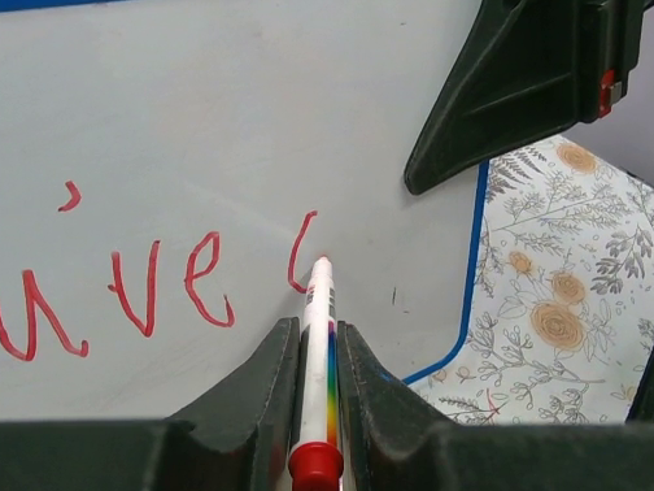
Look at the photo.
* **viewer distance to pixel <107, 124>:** 14.1 centimetres.
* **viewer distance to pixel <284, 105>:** 16.9 centimetres.
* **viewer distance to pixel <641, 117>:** 52.3 centimetres.
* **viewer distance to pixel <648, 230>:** 44.8 centimetres.
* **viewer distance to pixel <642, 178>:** 54.9 centimetres.
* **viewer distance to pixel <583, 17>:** 20.2 centimetres.
